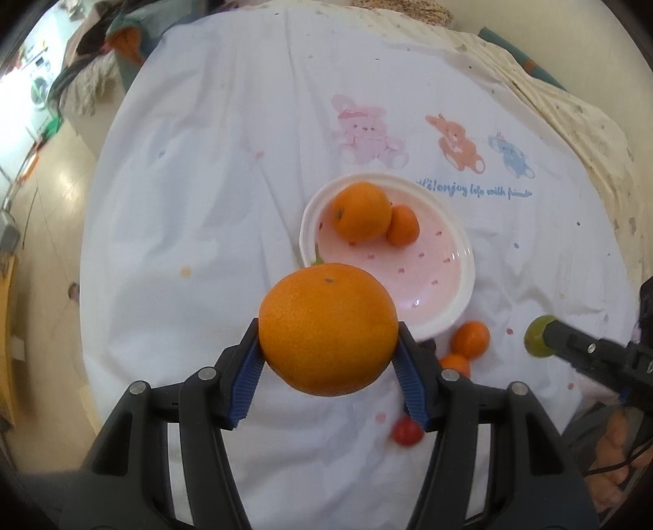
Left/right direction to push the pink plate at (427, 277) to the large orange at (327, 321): left.
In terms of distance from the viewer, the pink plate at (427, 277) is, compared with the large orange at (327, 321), farther.
